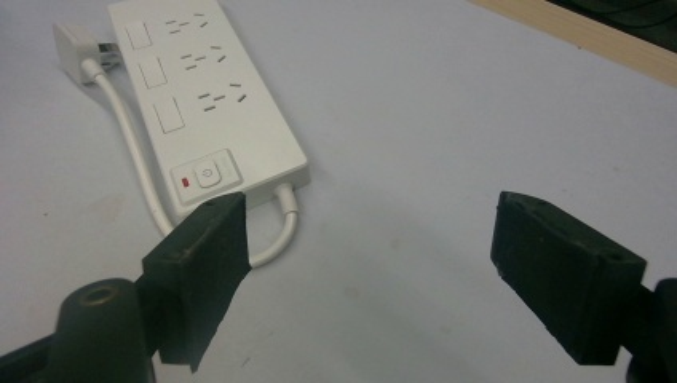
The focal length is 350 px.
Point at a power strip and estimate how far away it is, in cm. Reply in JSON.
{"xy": [227, 149], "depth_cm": 22.2}
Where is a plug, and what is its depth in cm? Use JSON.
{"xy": [79, 47], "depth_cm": 24.6}
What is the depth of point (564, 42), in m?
0.330
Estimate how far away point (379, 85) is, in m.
0.289
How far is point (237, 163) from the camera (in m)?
0.217
